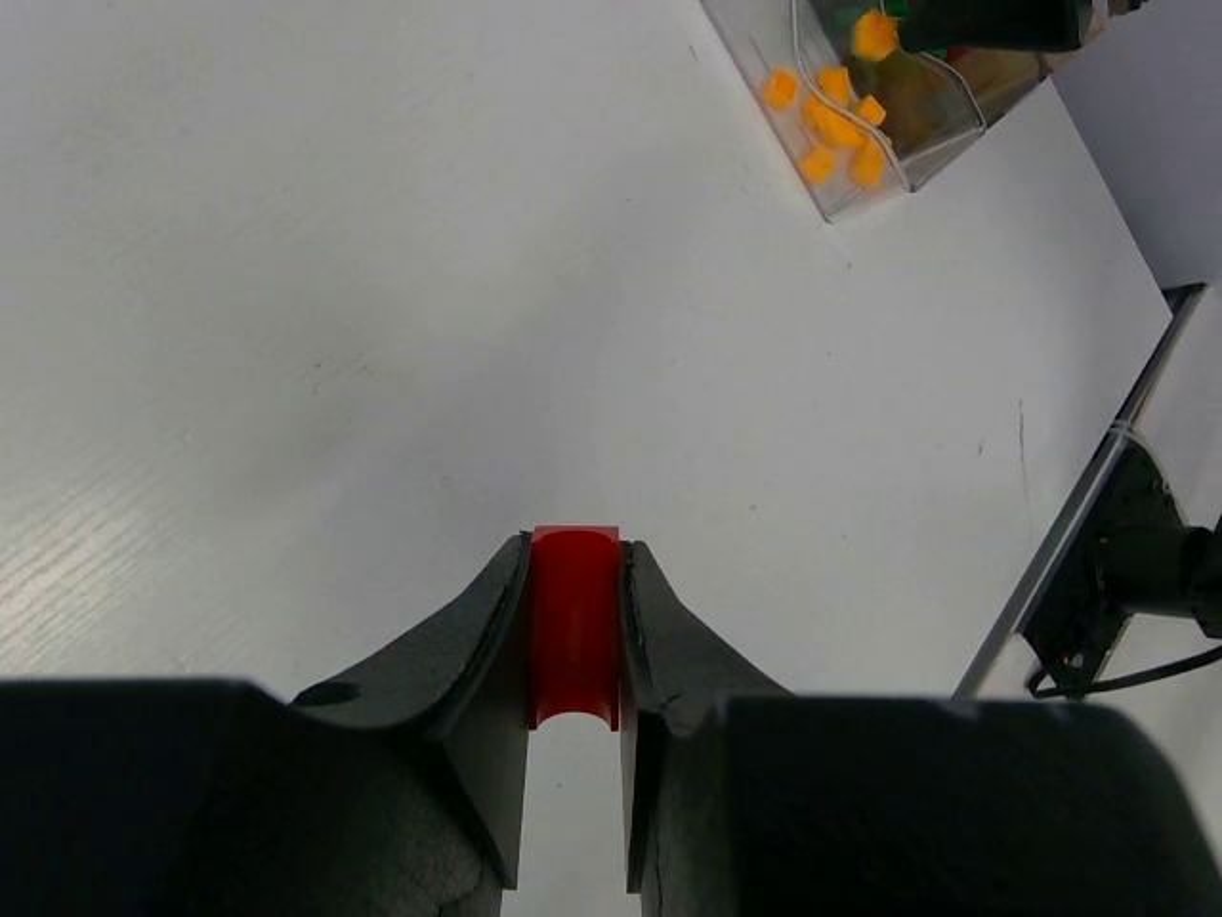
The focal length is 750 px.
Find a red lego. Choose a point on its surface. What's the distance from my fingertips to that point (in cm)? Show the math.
Where the fingertips would meet: at (578, 552), depth ~ 14.9 cm
Red lego: at (577, 631), depth ~ 9.5 cm
Ahead = object depth - fingertip depth = 9.5 - 14.9 = -5.4 cm
Right of the fingertips ~ 0.2 cm
Down from the fingertips ~ 0.4 cm
Distance = sqrt(ahead**2 + right**2 + down**2) = sqrt((-5.4)**2 + 0.2**2 + 0.4**2) = 5.4 cm
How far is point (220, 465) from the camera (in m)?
0.287
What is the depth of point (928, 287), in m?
0.480
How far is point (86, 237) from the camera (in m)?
0.271
